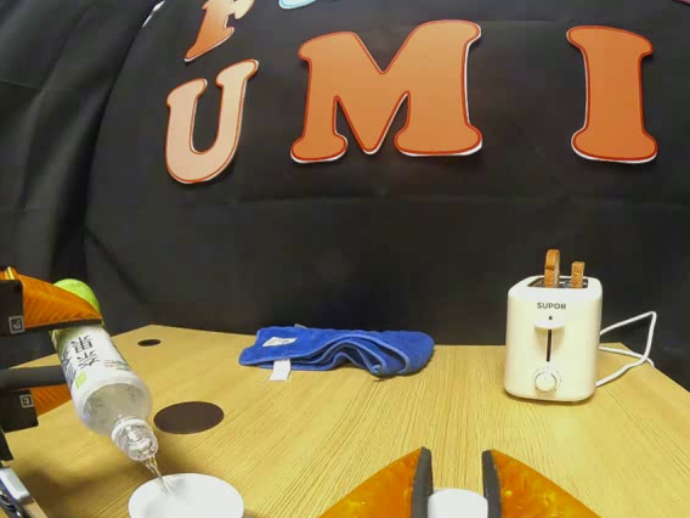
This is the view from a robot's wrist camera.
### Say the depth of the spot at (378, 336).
Its depth is about 65.9cm.

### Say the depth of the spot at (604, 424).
Its depth is about 32.4cm.

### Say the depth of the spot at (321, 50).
Its depth is about 73.0cm.

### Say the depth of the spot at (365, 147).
Its depth is about 71.8cm.

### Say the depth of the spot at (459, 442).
Its depth is about 36.2cm.

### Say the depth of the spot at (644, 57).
Its depth is about 44.0cm.

